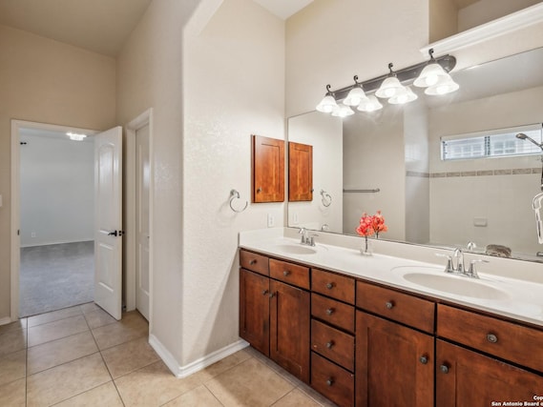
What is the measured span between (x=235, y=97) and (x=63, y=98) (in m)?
2.17

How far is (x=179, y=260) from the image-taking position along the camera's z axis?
201 cm

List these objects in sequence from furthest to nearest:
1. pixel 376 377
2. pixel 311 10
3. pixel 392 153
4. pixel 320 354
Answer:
pixel 311 10
pixel 392 153
pixel 320 354
pixel 376 377

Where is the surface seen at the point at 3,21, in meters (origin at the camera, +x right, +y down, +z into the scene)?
(-2.61, -1.77, 2.62)

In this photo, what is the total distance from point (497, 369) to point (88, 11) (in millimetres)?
3763

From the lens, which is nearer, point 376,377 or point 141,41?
point 376,377

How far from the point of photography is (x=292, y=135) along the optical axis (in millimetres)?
2669

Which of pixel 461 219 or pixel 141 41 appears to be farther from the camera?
pixel 141 41

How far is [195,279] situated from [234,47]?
1917 mm

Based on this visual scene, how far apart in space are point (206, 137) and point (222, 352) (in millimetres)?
1732

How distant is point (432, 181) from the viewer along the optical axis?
1819 millimetres

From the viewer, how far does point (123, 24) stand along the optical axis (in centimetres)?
267

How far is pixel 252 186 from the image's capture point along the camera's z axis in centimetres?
241

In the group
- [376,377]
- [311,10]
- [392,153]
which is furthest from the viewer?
[311,10]

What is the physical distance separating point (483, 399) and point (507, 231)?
0.91m

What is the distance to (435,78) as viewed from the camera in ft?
5.40

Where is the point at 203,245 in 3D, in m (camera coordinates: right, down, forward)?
(-0.52, 0.32, 2.09)

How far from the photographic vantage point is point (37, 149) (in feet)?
21.3

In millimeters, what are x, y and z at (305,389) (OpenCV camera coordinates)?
(232, 1261, 1853)

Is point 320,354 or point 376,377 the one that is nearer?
point 376,377

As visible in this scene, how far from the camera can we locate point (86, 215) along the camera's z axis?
730cm

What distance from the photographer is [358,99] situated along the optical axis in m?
2.04

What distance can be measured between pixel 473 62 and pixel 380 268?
4.41 ft
